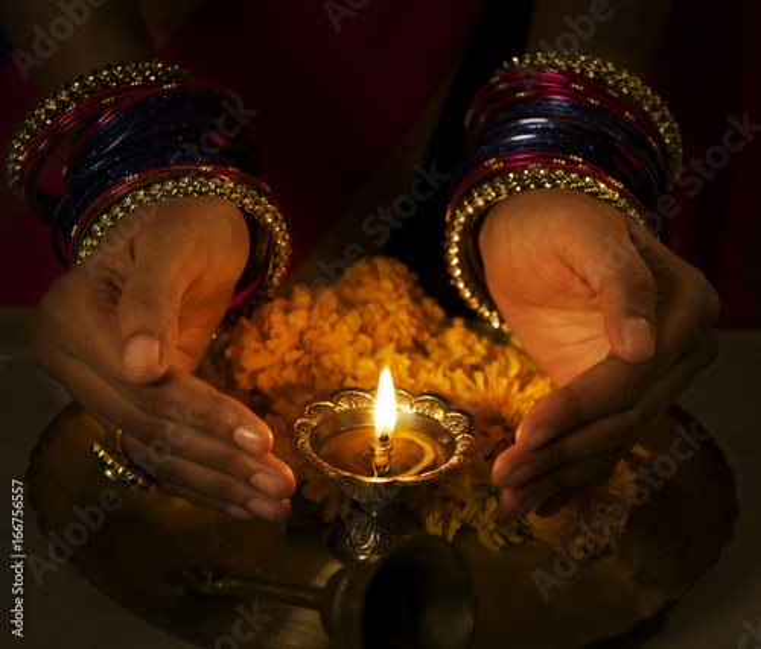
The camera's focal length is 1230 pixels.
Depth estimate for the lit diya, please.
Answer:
0.362 m.
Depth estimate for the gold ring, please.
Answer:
0.388 m.
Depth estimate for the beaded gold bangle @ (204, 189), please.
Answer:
0.422 m.
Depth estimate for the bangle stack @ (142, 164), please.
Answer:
0.427 m.
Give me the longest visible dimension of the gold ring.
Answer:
0.023 m.
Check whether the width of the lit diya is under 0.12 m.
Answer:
Yes.
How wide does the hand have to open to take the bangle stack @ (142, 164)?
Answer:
0.078 m.
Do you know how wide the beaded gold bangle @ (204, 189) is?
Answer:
0.062 m.
